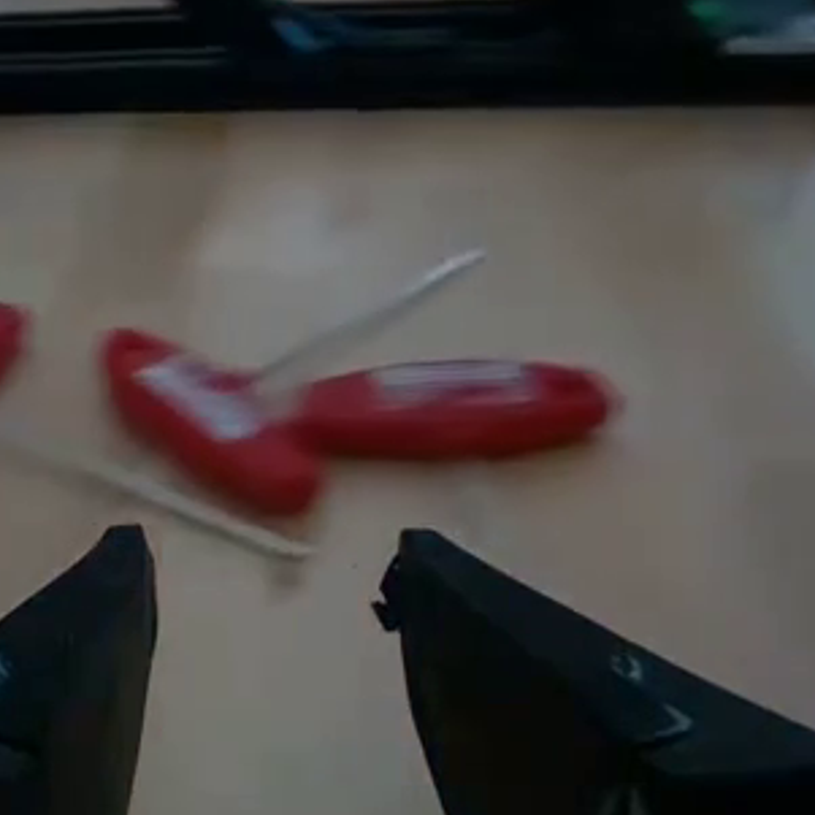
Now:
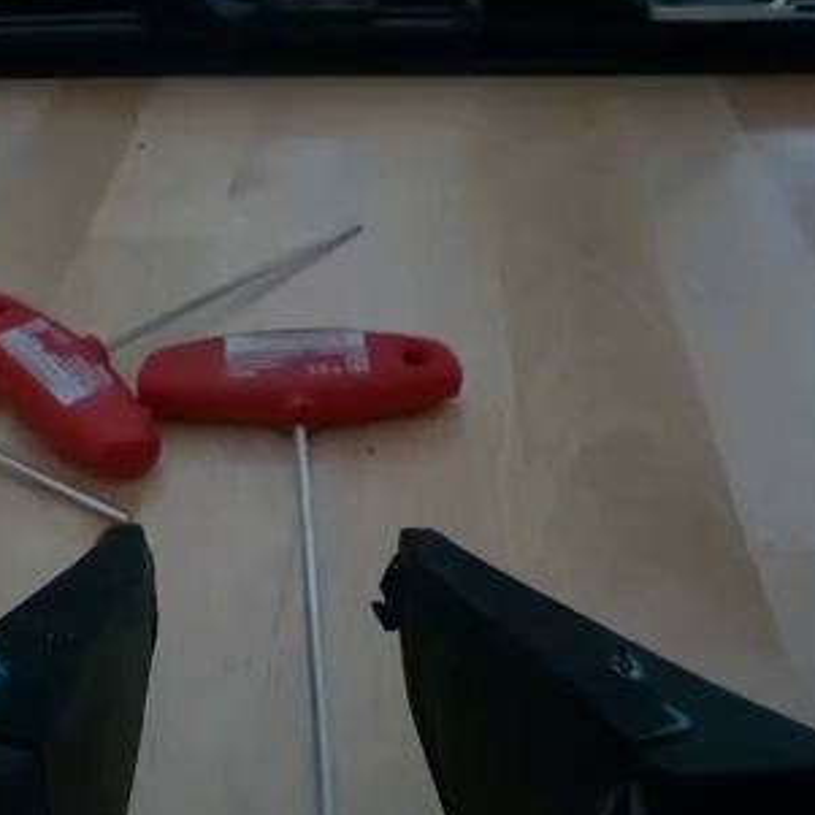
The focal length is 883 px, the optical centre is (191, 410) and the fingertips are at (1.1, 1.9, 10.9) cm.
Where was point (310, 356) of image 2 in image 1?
[465, 387]
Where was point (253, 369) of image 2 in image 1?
[408, 401]
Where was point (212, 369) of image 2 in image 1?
[366, 402]
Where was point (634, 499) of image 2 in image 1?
[808, 525]
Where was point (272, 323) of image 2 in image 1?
[406, 356]
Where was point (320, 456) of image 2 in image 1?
[483, 487]
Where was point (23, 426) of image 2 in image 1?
[177, 463]
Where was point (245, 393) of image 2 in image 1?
[404, 426]
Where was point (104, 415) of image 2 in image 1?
[263, 450]
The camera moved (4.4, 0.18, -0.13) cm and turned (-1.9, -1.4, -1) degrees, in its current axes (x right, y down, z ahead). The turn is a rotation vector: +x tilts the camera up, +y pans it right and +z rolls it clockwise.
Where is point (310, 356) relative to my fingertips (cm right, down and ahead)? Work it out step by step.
In image 1: (465, 387)
Lens distortion: small
Without the rotation = (465, 387) rotated by (1.9, 1.4, 1) degrees = (490, 362)
Shift in x = 490 - 310 = 180 px
Pixels from centre = 490 - 191 = 299 px
Depth = (focal length · move right - pixels from centre · move ahead) / shift = (883 · 4.4 - 299 · (-0.13)) / 180 = (3885.2 - (-38.87)) / 180 = 3924.07 / 180 = 21.8 cm
Right of the camera = (x - centre x) · depth / focal length = (310 - 191) · 21.8 / 883 = 2.9 cm
Down from the camera = (y - centre y) · depth / focal length = (356 - 410) · 21.8 / 883 = -1.3 cm
Offset = (right, down, depth) - fingertips = (2.9, -1.3, 21.8) - (1.1, 1.9, 10.9) = (1.8, -3.2, 10.9) cm
If I closed now, would that point be between the fingertips? no
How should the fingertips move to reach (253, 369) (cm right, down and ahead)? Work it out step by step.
In image 1: (408, 401)
Lens distortion: small
Without the rotation = (408, 401) rotated by (1.9, 1.4, 1) degrees = (432, 376)
Shift in x = 432 - 253 = 179 px
Pixels from centre = 432 - 191 = 241 px
Depth = (focal length · move right - pixels from centre · move ahead) / shift = (883 · 4.4 - 241 · (-0.13)) / 179 = (3885.2 - (-31.33)) / 179 = 3916.53 / 179 = 21.9 cm
Right of the camera = (x - centre x) · depth / focal length = (253 - 191) · 21.9 / 883 = 1.5 cm
Down from the camera = (y - centre y) · depth / focal length = (369 - 410) · 21.9 / 883 = -1.0 cm
Offset = (right, down, depth) - fingertips = (1.5, -1.0, 21.9) - (1.1, 1.9, 10.9) = (0.4, -2.9, 11.0) cm
If I closed now, would that point be between the fingertips? no
